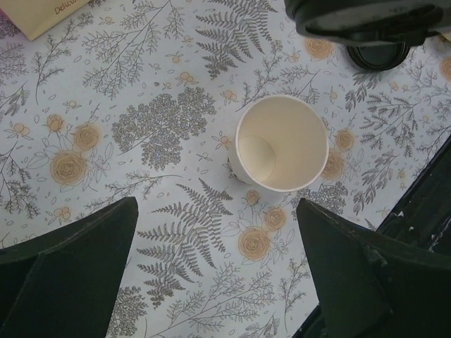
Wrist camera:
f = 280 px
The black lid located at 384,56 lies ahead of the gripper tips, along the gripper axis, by 29 centimetres.
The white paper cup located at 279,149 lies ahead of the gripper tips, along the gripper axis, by 15 centimetres.
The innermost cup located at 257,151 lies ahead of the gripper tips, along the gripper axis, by 16 centimetres.
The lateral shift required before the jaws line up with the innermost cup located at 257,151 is 5 centimetres to the right.
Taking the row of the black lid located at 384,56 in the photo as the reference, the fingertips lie below it.
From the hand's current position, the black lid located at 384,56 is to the right.
